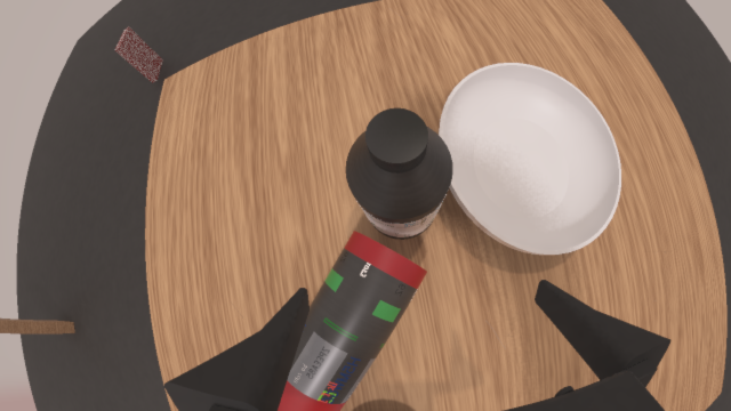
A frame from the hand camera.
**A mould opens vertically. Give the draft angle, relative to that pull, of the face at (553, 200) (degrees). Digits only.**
89

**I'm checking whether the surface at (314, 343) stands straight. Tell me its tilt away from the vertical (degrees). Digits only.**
71

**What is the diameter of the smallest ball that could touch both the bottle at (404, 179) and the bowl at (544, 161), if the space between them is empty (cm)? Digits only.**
0.5

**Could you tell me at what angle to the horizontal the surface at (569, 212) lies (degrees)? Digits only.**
31

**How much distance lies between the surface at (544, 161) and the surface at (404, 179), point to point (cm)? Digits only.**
19.1

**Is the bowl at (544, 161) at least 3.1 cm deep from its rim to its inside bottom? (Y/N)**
Y

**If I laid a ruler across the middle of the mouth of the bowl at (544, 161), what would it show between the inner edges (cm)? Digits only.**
17.6

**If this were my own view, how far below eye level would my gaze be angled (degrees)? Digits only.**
74

